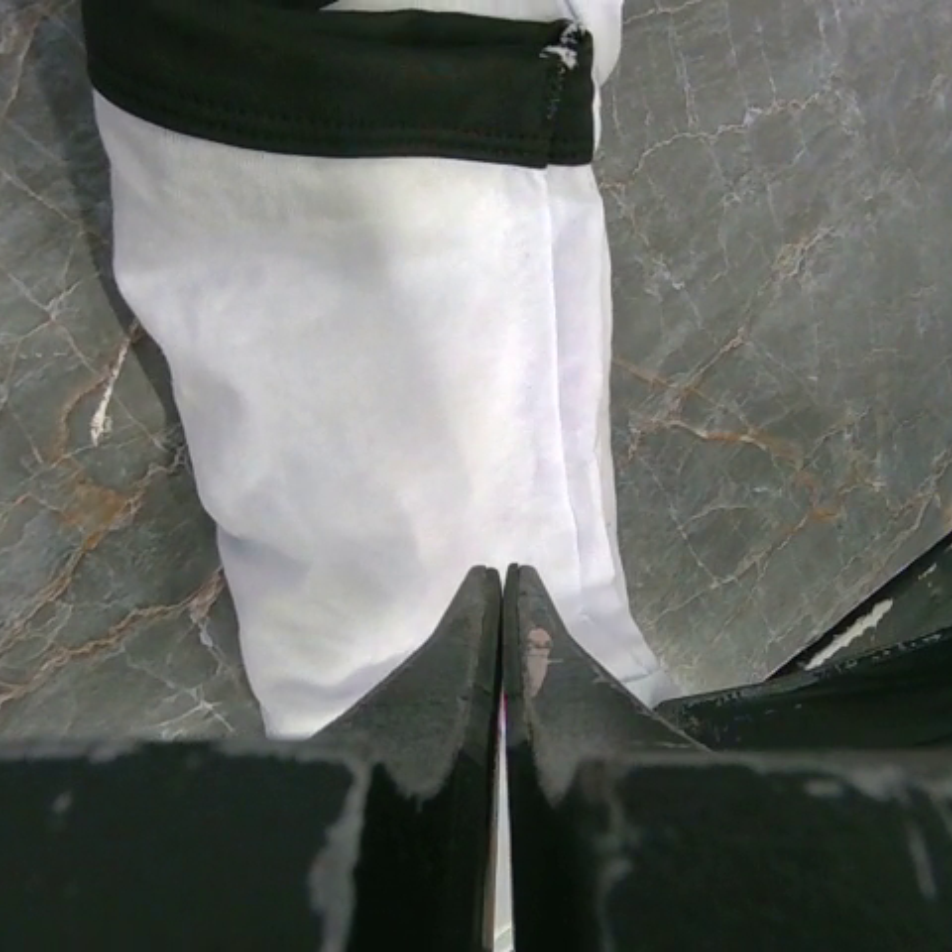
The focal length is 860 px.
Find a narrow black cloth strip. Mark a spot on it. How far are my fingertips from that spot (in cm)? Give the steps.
Where the fingertips would meet: pixel (501, 586), depth ≈ 14.9 cm
Narrow black cloth strip: pixel (256, 74), depth ≈ 13.2 cm
Ahead = object depth − fingertip depth = 13.2 − 14.9 = -1.7 cm
Right of the fingertips ≈ -3.8 cm
Down from the fingertips ≈ -8.1 cm
Total distance = √(ahead² + right² + down²) = √((-1.7)² + (-3.8)² + (-8.1)²) = 9.1 cm
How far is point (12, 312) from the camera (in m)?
0.14
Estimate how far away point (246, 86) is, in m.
0.13
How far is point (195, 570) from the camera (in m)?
0.17
